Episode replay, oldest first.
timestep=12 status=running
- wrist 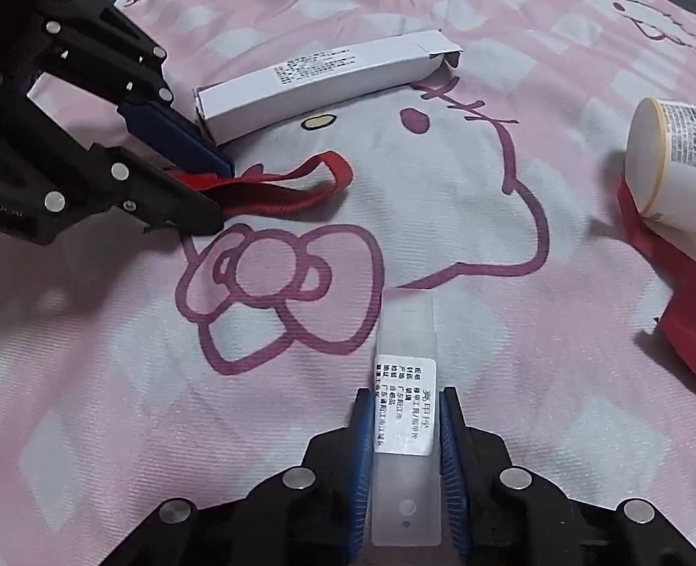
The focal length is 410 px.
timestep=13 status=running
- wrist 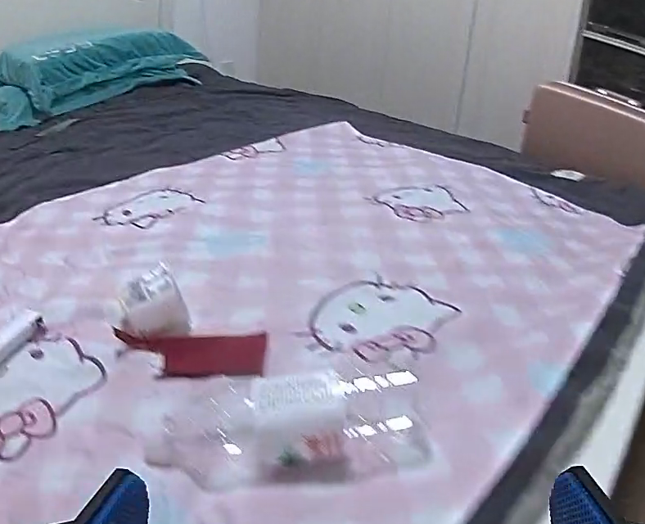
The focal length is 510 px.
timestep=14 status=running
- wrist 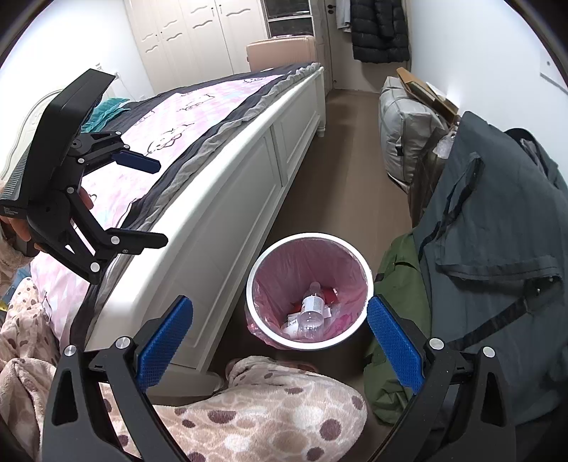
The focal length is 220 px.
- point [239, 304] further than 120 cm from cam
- No.
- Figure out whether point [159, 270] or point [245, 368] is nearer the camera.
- Point [159, 270].
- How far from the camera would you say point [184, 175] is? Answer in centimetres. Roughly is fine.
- Approx. 35 cm.
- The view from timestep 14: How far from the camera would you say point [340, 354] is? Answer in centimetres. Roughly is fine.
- Approx. 57 cm.
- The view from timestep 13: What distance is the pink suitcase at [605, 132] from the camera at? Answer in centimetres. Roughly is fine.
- Approx. 113 cm.
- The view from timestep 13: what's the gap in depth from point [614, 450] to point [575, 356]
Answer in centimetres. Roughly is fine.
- Approx. 6 cm.
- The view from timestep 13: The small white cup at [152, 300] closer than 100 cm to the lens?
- Yes.
